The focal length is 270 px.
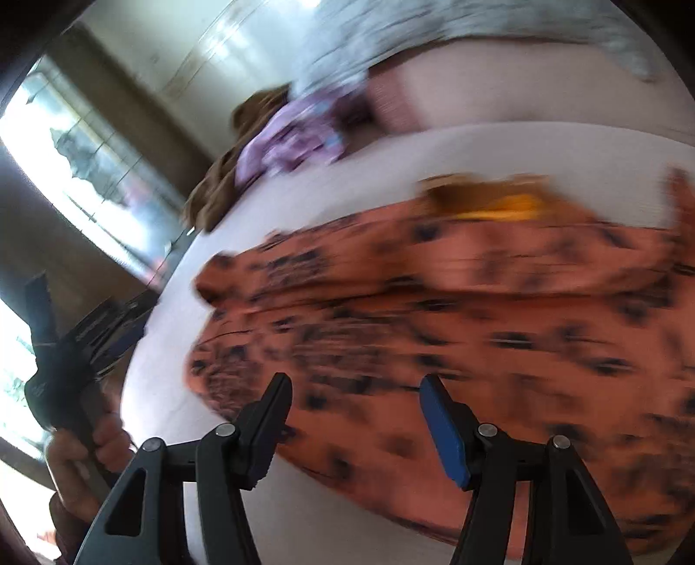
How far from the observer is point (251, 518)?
15.5 cm

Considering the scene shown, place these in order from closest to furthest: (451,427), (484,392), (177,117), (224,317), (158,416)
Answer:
(451,427), (484,392), (224,317), (158,416), (177,117)

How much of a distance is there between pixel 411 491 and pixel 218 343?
21.8cm

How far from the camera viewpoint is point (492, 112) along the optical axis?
292 mm

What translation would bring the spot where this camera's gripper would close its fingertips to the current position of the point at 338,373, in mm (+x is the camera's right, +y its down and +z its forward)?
(-10, 7, 39)

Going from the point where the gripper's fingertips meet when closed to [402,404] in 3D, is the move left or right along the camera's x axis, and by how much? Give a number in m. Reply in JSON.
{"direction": "right", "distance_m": 0.026}

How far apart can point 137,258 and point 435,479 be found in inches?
42.06

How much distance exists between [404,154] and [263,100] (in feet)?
2.023

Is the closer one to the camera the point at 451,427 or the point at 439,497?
the point at 451,427

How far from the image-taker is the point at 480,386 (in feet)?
0.407

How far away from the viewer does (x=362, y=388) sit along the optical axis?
0.504 feet

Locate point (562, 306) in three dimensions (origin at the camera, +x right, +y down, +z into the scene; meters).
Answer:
(0.122, 0.001, 0.120)

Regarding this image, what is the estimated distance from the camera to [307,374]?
0.179 m

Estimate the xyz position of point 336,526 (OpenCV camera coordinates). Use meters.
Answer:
(-0.011, 0.146, 0.131)

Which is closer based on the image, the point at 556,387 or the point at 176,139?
the point at 556,387

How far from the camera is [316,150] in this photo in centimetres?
40.9

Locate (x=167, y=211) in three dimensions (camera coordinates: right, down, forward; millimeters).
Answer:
(-720, -366, 804)

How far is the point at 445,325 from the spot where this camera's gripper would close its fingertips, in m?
0.065

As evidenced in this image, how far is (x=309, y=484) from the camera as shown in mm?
156

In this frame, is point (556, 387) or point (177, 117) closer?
point (556, 387)

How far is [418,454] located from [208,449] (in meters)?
0.098

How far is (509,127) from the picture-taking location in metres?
0.278

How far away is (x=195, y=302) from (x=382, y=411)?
0.402 metres

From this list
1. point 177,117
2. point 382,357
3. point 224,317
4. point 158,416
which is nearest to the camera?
point 382,357

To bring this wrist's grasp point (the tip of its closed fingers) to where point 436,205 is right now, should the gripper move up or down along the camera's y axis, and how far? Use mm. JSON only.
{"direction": "up", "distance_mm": 123}

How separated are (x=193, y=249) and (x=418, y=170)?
0.587 metres

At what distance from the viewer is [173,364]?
1.122 feet
